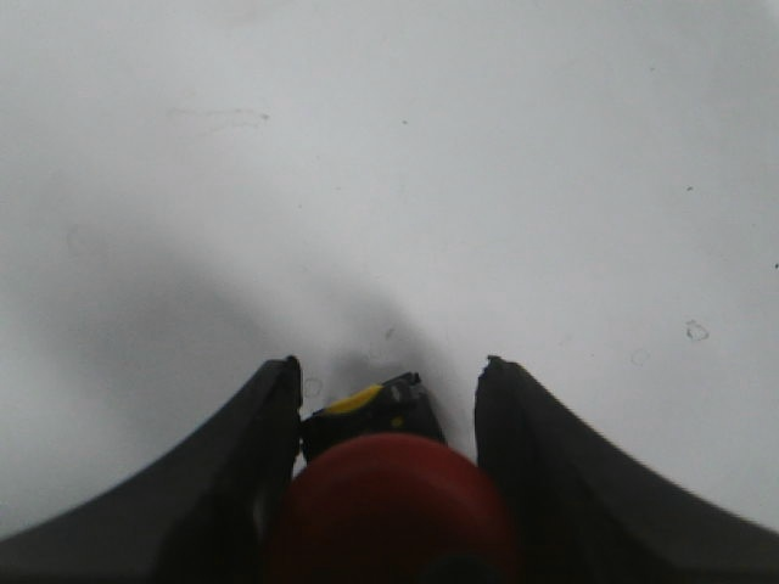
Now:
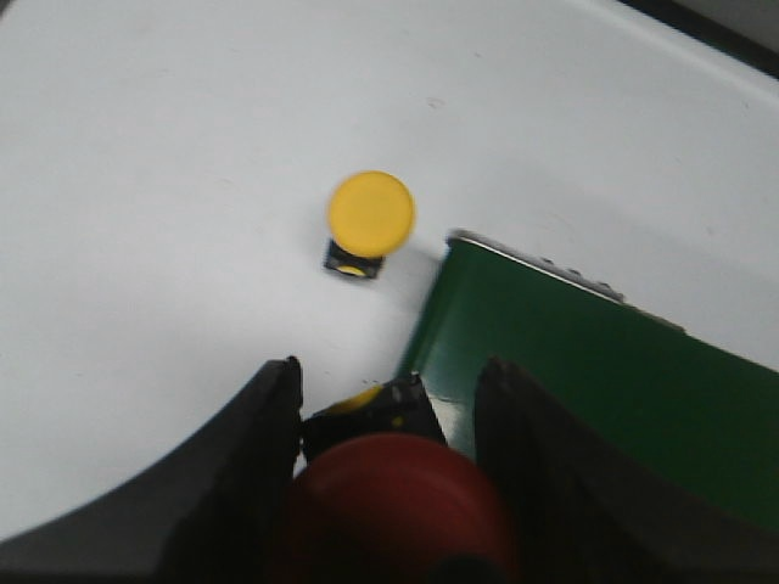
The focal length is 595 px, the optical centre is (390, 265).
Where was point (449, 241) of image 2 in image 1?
out of view
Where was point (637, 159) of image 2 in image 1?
out of view
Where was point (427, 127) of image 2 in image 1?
[675, 379]
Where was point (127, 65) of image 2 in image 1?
[209, 88]
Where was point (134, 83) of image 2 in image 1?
[212, 131]
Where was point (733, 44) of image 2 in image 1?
out of view
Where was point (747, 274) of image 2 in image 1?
out of view
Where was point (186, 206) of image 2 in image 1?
hidden
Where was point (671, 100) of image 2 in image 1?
out of view
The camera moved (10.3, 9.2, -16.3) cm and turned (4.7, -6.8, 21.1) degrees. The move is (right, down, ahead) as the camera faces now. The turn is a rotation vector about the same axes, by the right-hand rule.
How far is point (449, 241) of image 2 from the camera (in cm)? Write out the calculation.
Match in image 1: out of view, so can't triangulate
Depth ~ 26.9 cm
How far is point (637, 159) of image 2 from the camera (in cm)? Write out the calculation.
Match in image 1: out of view, so can't triangulate
Depth ~ 35.8 cm
